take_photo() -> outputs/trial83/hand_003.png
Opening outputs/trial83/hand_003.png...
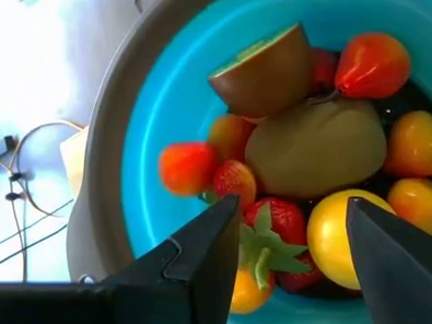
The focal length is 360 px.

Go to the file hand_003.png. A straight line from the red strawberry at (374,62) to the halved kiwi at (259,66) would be 4.9 centimeters long.
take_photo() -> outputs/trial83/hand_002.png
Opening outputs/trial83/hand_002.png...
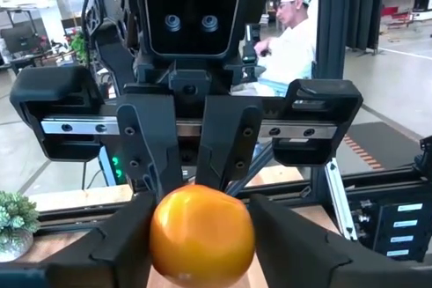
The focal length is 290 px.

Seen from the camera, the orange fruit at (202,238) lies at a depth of 7.8 centimeters.
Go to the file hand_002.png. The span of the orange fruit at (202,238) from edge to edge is 3.2 centimeters.
